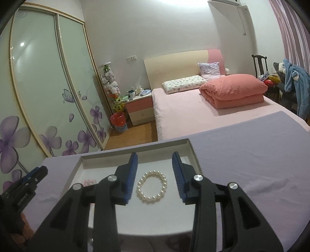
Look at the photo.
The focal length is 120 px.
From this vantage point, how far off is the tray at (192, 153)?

252 mm

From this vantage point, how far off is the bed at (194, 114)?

1034 mm

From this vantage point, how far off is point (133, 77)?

1974 mm

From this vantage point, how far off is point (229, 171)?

200 mm

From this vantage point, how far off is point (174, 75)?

1898 mm

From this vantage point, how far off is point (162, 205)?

182 mm

